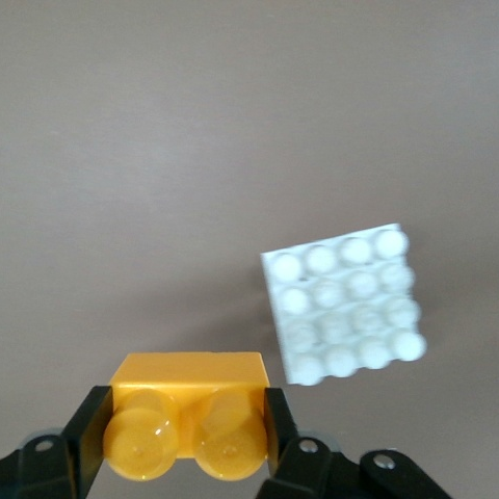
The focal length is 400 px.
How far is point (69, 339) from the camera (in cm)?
36.7
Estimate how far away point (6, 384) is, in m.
0.368
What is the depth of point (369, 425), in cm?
39.1
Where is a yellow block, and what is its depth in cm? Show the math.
Pixel: (183, 404)
Edge pixels: (113, 416), (262, 416)
Size in pixels = 262 - 113 = 149 px
Physical size: about 5.1 cm
Depth = focal length * physical size / size in pixels = 400 * 5.1 / 149 = 13.7 cm
